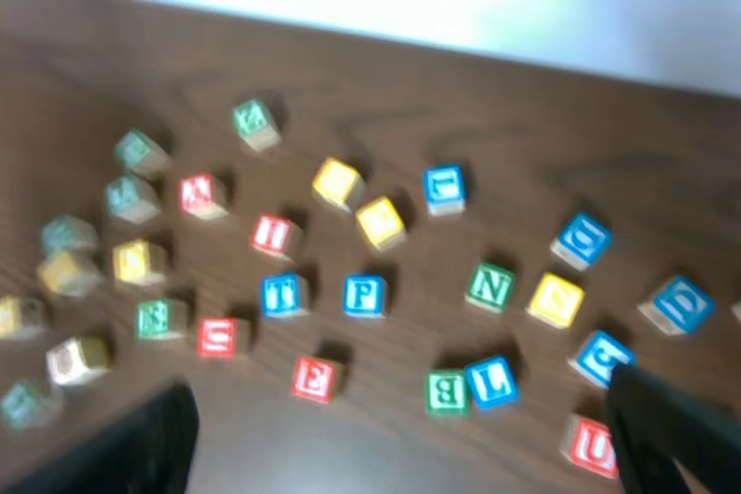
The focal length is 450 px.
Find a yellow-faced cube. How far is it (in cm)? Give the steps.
Position in the image: (555, 302)
Opposite edges: (535, 291), (577, 312)
Size in pixels = √((577 - 535)² + (312 - 291)²) = 47 px
True size ≈ 3.2 cm
Distance = focal length × true size / size in pixels = 450 × 3.2 / 47 = 30.6 cm
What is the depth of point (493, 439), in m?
0.34
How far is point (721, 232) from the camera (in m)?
0.35
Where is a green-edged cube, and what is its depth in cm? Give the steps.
Position in the image: (445, 382)
Opposite edges: (447, 371), (447, 415)
Size in pixels = 415 - 371 = 44 px
True size ≈ 3.1 cm
Distance = focal length × true size / size in pixels = 450 × 3.1 / 44 = 31.7 cm
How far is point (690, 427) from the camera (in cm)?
6.7
